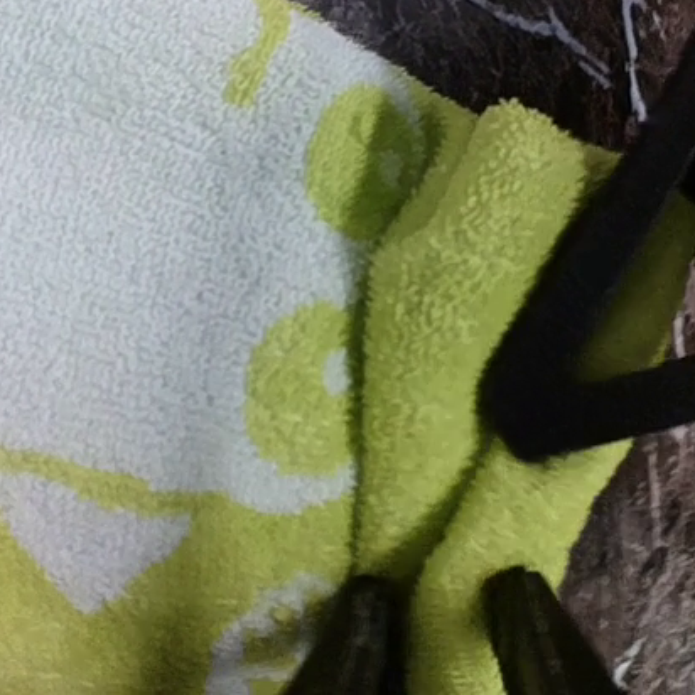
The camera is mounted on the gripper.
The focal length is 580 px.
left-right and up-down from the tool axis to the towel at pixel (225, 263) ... 3.4 cm left and 5.7 cm up
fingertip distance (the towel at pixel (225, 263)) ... 6.8 cm
